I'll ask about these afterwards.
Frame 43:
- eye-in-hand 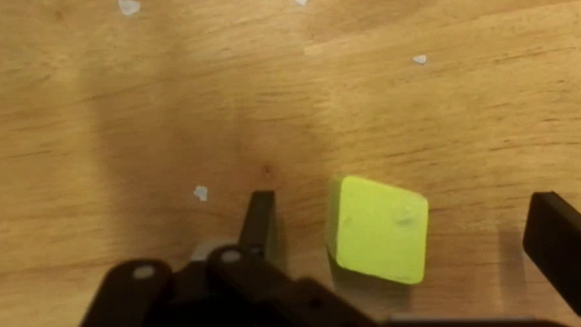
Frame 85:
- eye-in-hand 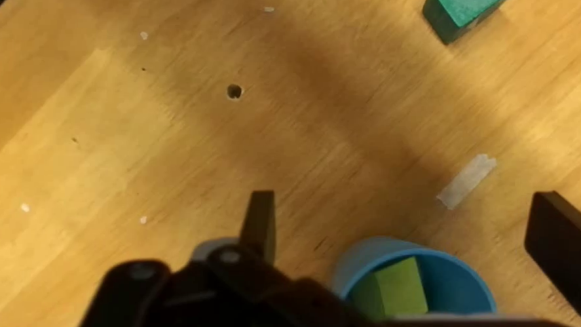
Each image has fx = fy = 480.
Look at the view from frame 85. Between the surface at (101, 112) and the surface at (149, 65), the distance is 46mm.
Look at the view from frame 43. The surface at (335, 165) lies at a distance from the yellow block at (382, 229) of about 36mm.
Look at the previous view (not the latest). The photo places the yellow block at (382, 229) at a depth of 169mm.
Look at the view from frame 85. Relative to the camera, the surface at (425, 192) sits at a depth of 300mm.
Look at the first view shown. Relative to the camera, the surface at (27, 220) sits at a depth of 193mm.
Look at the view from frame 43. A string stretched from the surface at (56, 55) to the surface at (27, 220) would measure 65mm.
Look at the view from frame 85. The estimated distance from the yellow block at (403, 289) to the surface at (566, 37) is 188mm.
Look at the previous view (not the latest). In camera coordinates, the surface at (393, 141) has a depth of 192mm.
